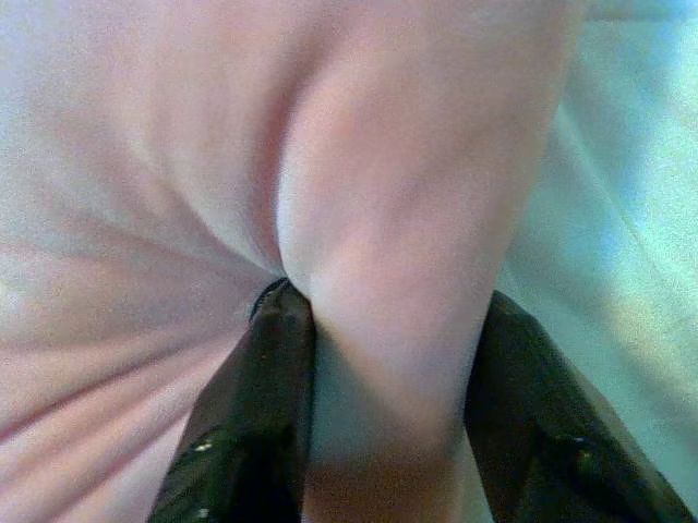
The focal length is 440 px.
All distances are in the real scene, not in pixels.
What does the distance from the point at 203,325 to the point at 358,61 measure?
2.58 inches

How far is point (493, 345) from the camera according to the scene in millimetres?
70

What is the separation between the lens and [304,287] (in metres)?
0.078

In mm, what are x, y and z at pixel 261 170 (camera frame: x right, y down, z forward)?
(-15, -15, 76)

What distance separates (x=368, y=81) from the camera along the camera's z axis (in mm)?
66

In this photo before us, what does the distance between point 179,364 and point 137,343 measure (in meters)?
0.010

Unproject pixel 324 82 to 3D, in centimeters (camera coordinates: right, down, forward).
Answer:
(-0.4, -2.7, 6.7)

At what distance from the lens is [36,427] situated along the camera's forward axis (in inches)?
3.89

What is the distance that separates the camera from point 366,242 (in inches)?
2.81

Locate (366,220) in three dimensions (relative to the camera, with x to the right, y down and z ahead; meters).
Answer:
(0.003, -0.006, 0.070)

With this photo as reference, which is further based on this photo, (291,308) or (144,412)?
(144,412)

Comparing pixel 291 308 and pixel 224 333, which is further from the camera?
pixel 224 333

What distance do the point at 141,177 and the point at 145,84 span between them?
0.056 ft

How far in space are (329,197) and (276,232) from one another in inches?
0.61

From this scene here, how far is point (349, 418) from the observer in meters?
0.077

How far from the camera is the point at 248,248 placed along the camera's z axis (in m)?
0.087

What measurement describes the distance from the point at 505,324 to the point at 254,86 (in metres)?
0.055

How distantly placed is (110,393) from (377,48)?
0.092m

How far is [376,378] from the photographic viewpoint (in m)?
0.074

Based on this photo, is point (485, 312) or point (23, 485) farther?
point (23, 485)

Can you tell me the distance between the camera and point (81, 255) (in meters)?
0.092
